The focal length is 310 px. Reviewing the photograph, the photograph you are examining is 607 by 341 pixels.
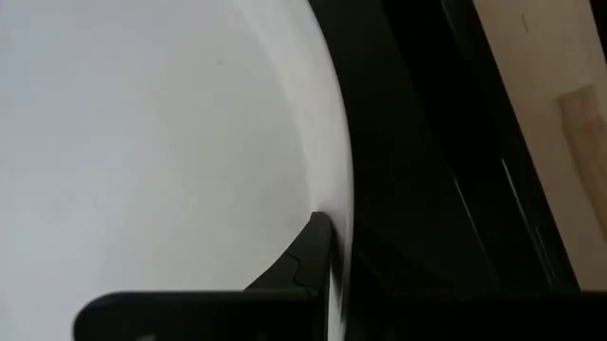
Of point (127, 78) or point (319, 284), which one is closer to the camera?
point (319, 284)

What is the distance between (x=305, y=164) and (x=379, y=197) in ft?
0.14

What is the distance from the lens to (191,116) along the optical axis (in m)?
0.15

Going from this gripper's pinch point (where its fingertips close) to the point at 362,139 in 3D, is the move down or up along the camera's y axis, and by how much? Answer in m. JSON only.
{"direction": "up", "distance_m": 0.036}

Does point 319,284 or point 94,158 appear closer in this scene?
point 319,284

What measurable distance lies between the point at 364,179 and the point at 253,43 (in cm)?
8.3

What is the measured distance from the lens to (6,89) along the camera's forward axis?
159 millimetres

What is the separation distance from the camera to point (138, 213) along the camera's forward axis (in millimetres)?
167

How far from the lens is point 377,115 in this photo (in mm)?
149

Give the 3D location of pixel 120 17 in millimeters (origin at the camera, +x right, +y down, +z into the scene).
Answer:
(-89, -75, 146)

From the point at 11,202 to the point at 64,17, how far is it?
0.10 m

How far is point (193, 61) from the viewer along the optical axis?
14.8 cm

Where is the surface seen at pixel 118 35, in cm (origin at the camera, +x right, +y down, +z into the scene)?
(-9.2, -6.8, 14.9)

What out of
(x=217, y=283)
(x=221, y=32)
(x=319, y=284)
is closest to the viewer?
(x=319, y=284)

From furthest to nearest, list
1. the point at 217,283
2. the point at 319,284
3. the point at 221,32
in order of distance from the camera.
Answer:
the point at 217,283, the point at 221,32, the point at 319,284

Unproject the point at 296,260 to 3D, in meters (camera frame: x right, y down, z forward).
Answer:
(-0.002, 0.020, 0.070)

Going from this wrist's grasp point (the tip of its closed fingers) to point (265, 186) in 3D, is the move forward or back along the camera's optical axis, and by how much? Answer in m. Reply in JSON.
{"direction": "forward", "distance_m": 0.043}

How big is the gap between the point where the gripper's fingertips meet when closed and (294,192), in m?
0.04

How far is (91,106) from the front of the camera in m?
0.16

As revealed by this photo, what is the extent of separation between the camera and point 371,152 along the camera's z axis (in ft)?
0.50

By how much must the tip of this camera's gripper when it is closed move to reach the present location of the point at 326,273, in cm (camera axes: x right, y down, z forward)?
(-0.6, 0.3, -4.2)

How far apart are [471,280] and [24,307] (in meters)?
0.25

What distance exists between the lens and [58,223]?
6.69 inches

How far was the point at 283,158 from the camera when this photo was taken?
14.8cm

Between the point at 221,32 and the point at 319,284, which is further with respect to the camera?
the point at 221,32

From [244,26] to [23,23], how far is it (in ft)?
0.37

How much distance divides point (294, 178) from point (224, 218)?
4.4cm
